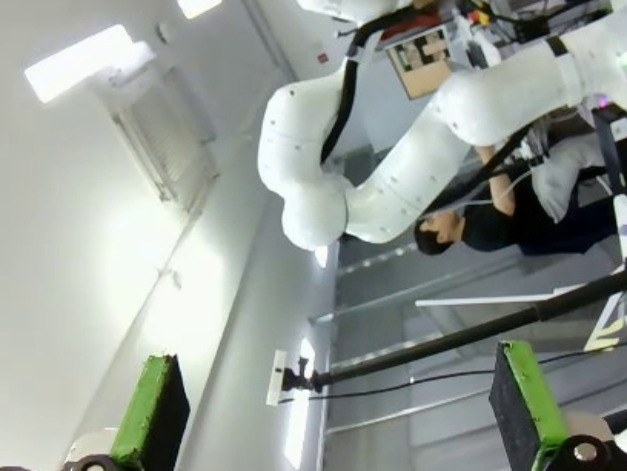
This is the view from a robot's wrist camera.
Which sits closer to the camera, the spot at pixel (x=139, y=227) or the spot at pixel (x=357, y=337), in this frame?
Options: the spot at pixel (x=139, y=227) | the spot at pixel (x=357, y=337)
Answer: the spot at pixel (x=139, y=227)
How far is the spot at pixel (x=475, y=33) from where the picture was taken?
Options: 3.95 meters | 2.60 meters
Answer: 2.60 meters
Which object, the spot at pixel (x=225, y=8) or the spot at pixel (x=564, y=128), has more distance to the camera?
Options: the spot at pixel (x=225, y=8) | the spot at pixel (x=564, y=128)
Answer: the spot at pixel (x=225, y=8)
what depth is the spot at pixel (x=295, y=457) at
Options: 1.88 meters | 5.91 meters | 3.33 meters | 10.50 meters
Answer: 3.33 meters
